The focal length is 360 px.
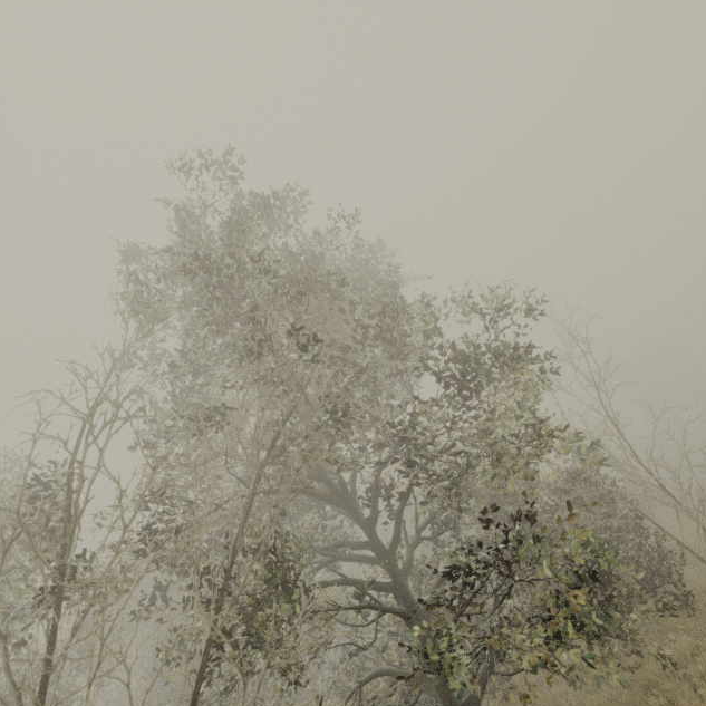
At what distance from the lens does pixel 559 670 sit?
282 inches

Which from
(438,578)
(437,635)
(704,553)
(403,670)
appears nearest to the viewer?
(437,635)

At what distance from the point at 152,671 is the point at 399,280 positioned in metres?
18.8

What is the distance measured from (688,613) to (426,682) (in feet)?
28.7

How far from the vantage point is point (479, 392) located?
7.18 m

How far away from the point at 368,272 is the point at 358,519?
702cm

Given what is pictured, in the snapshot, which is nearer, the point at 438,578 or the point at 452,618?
the point at 452,618

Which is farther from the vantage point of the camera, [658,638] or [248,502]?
[658,638]

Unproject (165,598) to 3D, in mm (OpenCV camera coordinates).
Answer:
(-4318, 5641, 8191)

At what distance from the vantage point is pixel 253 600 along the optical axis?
5852 millimetres

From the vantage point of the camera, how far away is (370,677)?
8.07 m

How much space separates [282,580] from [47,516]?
4.43 meters

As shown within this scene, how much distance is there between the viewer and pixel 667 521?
63.5 ft

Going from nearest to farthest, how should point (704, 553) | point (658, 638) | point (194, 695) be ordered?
point (194, 695), point (658, 638), point (704, 553)

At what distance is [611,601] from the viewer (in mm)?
7303

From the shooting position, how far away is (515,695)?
12.0 metres

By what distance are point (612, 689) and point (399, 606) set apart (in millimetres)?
6983

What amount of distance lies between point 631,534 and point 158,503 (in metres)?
13.2

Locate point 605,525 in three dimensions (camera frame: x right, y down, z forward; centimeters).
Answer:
(803, 551, 1135)

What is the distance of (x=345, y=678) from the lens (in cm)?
1294

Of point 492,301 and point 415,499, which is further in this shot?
point 415,499
